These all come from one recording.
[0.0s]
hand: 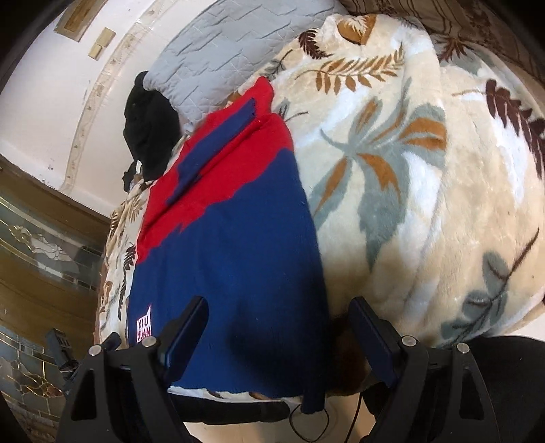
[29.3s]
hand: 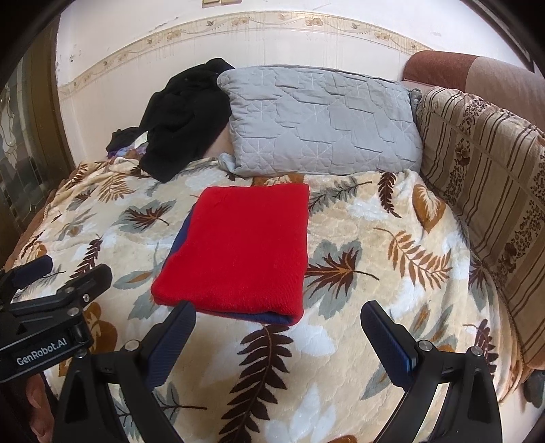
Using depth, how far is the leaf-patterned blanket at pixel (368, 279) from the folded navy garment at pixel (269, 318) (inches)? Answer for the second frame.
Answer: I get 6.3 inches.
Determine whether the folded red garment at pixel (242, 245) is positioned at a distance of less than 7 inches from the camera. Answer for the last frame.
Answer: no
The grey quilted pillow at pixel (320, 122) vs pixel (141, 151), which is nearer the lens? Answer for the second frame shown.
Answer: The closer one is the grey quilted pillow at pixel (320, 122).
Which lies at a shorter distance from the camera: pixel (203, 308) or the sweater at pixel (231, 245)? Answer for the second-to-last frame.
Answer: I'd say pixel (203, 308).
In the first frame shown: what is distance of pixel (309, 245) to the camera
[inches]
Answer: Pixel (309, 245) sits about 5.7 inches away.
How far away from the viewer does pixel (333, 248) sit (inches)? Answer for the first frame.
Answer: Roughly 5.3 inches from the viewpoint.
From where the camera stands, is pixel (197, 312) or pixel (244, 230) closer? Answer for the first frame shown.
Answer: Pixel (197, 312) sits closer.
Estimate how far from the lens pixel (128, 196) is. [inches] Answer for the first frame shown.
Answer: It's about 26.7 inches away.
